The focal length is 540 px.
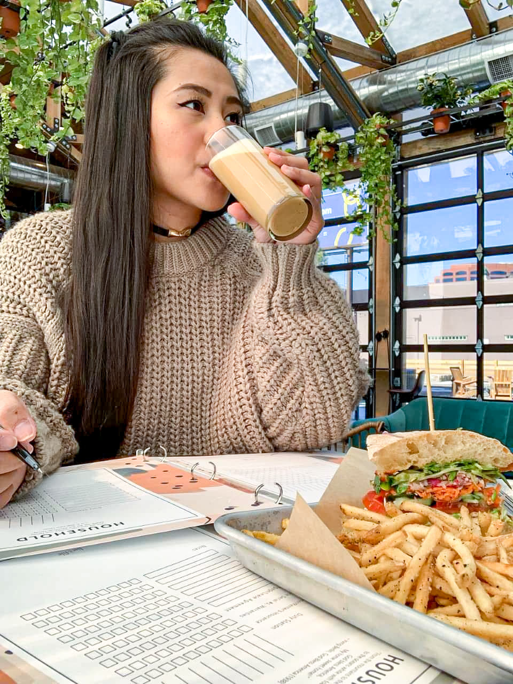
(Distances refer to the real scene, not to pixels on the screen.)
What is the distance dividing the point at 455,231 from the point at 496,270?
0.73 meters

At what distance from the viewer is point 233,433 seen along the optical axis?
1.34 m

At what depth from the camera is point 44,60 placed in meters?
2.18

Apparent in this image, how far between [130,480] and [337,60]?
23.3 feet

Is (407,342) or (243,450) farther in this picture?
(407,342)

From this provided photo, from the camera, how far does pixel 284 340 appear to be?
4.10 ft

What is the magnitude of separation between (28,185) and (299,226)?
6.65m

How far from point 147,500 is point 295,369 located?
0.60 metres

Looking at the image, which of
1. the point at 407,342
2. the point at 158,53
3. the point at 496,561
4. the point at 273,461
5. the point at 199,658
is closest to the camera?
the point at 199,658

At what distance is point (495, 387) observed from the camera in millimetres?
6461

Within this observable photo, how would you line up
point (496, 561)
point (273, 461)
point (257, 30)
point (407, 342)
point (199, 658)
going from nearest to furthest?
point (199, 658) < point (496, 561) < point (273, 461) < point (257, 30) < point (407, 342)

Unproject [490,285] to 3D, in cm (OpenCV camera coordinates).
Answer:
(283, -68, 656)

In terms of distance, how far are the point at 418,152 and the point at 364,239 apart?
1294mm

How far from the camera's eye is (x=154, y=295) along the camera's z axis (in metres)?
1.38

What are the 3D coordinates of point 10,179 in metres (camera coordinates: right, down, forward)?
(-2.91, -1.93, 6.42)

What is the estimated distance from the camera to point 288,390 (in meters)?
1.28

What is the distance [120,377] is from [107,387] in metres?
0.04

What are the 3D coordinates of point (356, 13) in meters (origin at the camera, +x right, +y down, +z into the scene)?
(0.81, -2.67, 4.41)

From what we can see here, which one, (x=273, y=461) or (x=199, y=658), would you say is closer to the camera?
(x=199, y=658)

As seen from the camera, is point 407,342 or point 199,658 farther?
point 407,342

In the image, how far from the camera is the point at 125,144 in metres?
1.34

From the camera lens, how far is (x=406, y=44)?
20.5ft

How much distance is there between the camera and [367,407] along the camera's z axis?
24.7 feet
